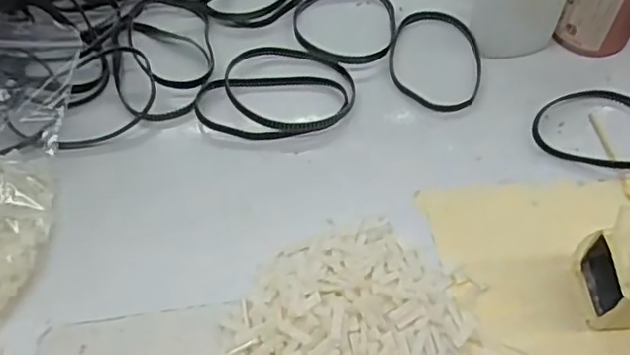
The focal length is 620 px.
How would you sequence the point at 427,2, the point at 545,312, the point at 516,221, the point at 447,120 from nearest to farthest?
the point at 545,312 < the point at 516,221 < the point at 447,120 < the point at 427,2

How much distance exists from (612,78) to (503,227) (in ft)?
0.382

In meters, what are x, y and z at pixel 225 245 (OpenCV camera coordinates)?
(-0.038, 0.029, 0.267)

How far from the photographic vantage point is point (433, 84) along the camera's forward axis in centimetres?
31.9

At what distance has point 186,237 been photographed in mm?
271

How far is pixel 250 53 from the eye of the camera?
323mm

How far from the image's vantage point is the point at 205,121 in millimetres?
300

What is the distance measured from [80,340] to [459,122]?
19.7 cm

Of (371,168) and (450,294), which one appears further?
(371,168)

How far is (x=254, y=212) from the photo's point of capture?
276mm

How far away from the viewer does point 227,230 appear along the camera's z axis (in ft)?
0.890

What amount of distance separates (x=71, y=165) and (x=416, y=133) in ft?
0.528

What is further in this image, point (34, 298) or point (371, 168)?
point (371, 168)

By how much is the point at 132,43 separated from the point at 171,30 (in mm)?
22

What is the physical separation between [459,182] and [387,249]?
0.167 feet

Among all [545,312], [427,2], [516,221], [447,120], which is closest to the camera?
[545,312]

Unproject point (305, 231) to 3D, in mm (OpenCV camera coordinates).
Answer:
(-4, 23, 270)

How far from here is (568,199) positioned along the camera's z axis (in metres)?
0.282

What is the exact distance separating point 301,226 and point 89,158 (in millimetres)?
103

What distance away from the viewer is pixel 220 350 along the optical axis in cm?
23.8

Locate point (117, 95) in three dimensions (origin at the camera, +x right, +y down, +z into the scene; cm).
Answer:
(-9.8, -4.1, 31.4)

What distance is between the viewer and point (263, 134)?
0.297 meters

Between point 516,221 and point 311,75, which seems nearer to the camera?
point 516,221
